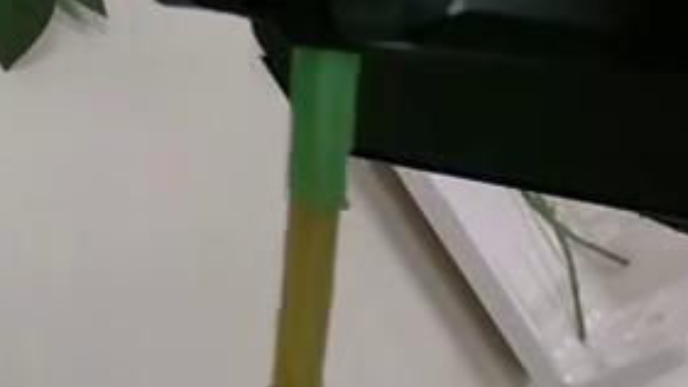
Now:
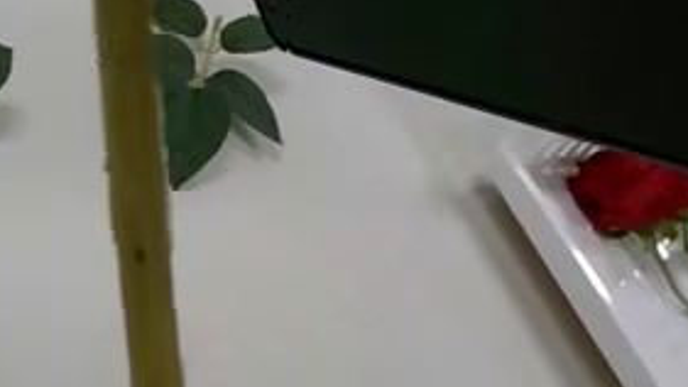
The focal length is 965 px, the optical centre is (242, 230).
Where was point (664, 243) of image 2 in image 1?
hidden
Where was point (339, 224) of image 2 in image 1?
[168, 92]
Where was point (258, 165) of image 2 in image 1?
[86, 40]
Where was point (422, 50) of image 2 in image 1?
on the gripper
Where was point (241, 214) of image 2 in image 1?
[73, 90]
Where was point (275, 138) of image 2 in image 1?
[101, 11]
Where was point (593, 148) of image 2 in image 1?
hidden
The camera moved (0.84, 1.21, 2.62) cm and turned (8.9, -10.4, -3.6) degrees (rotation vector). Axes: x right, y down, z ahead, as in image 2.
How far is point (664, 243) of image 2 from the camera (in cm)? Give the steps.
Match in image 1: hidden, so can't triangulate
Depth ~ 78.7 cm
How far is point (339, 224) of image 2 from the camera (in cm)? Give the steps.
Match in image 1: (168, 92)
Lens distortion: small
With the camera's turn undone = (168, 92) rotated by (-8.9, 10.4, 3.6) degrees = (348, 244)
Disparity in y = 244 - 224 = 20 px
Pixels from centre = 244 - 230 = 14 px
Depth = (focal length * move down - pixels from centre * move ahead) / disparity = (965 * 1.21 - 14 * 2.62) / 20 = (1167.65 - 36.68) / 20 = 1130.97 / 20 = 56.5 cm
